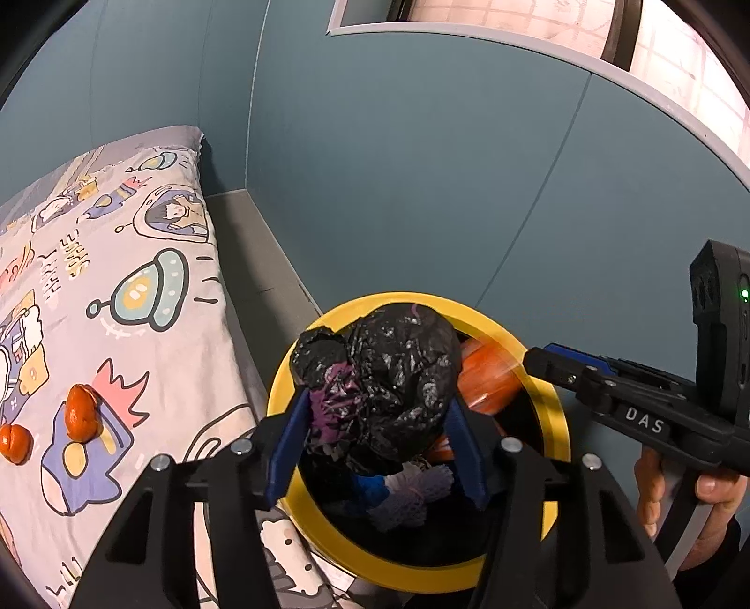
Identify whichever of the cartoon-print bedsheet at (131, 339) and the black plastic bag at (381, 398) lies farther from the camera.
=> the cartoon-print bedsheet
